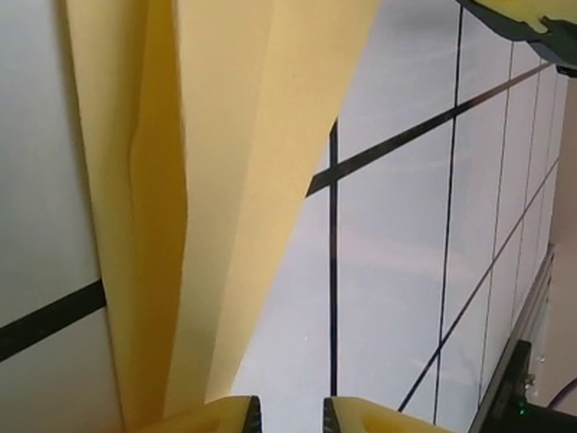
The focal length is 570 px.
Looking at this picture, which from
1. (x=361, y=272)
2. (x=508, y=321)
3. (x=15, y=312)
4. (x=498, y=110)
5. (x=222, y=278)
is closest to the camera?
(x=15, y=312)

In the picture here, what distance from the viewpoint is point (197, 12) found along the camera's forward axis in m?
0.081

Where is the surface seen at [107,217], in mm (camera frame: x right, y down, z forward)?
(-24, 0, 74)

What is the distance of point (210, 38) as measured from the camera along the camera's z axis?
3.34 inches

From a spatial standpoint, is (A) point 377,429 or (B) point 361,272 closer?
(A) point 377,429

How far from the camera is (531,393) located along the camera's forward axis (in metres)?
0.616

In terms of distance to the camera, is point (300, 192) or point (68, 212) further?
point (300, 192)

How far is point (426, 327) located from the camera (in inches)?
8.62

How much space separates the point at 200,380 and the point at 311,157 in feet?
0.163

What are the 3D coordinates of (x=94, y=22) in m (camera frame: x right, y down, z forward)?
(-0.023, -0.023, 0.068)

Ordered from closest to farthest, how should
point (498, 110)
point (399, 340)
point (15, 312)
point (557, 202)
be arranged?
1. point (15, 312)
2. point (399, 340)
3. point (498, 110)
4. point (557, 202)

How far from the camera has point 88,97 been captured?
68mm

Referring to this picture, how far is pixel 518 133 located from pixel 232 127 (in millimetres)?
286

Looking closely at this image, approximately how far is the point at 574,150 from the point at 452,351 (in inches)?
17.27

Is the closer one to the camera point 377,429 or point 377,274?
point 377,429

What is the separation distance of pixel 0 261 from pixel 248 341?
55mm

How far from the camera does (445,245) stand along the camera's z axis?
225 mm

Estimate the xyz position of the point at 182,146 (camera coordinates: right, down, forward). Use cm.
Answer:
(-1.5, -1.0, 8.0)

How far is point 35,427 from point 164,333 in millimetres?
22

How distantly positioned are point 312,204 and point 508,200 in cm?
25.3

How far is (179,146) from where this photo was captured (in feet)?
0.267

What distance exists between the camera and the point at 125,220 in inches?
3.00

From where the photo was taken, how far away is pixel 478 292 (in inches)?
11.72
